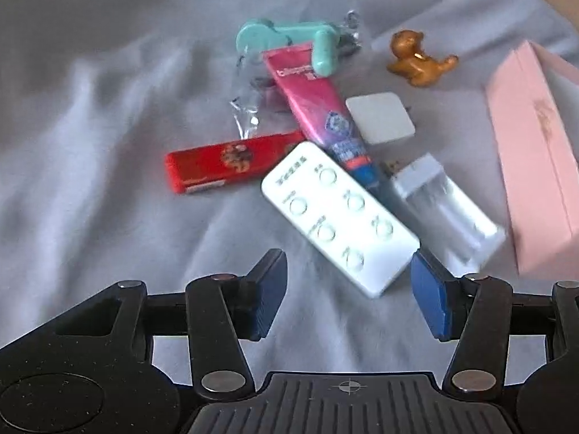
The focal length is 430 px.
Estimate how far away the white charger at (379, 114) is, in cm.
28.4
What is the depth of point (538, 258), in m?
0.25
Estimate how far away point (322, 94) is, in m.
0.25
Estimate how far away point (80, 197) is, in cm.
17.1
